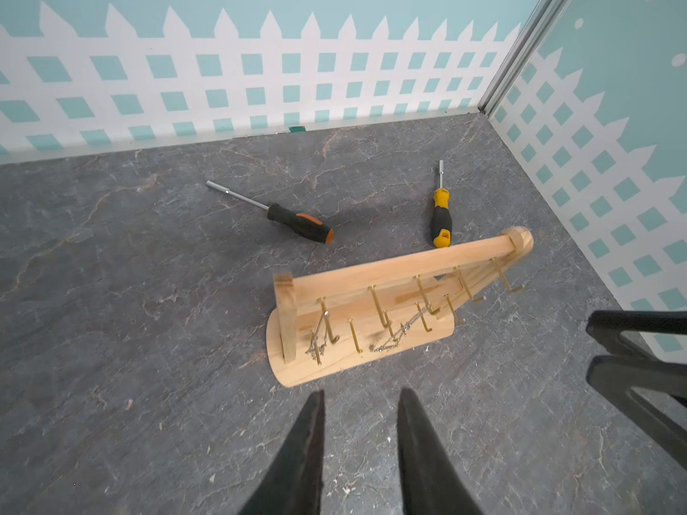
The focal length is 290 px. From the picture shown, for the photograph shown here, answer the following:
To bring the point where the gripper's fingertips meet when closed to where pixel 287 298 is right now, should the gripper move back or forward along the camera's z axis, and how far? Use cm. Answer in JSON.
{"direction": "forward", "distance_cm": 9.3}

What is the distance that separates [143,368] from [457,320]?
39.2 cm

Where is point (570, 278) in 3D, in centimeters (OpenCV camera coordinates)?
(40.2, 3.4, 48.6)

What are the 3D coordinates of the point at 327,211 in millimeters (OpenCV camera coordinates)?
(-23, -69, 459)

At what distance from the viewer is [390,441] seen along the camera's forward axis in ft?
1.10

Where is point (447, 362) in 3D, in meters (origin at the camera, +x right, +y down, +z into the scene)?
(0.142, 0.133, 0.386)

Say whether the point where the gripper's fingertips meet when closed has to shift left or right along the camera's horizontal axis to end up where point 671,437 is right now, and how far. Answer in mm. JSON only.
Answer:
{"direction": "right", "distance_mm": 136}

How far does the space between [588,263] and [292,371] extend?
1.819 ft

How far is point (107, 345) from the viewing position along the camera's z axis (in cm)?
33.2

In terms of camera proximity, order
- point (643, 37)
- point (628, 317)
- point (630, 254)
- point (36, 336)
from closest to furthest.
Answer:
point (628, 317) < point (36, 336) < point (643, 37) < point (630, 254)

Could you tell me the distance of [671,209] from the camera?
43.0 cm

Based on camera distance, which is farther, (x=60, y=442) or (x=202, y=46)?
(x=202, y=46)

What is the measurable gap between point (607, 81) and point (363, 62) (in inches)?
16.94

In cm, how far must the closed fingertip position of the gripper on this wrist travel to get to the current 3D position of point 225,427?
28.3

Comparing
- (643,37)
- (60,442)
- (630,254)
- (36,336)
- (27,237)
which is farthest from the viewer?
(630,254)

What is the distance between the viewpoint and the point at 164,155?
449 millimetres

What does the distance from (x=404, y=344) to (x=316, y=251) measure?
17.3 cm

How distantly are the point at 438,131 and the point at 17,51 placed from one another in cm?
63.1

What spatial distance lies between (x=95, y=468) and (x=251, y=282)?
0.21m

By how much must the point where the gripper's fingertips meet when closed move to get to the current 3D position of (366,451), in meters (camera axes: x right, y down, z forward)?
(0.022, 0.156, 0.231)

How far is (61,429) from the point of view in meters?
0.30

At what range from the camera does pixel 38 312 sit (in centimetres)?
33.5

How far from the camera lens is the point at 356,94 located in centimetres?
55.4

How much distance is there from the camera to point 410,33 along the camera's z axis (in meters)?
0.49

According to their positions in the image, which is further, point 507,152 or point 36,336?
point 507,152

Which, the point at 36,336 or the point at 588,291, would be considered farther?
the point at 588,291

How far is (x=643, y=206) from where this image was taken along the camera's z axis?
18.22 inches
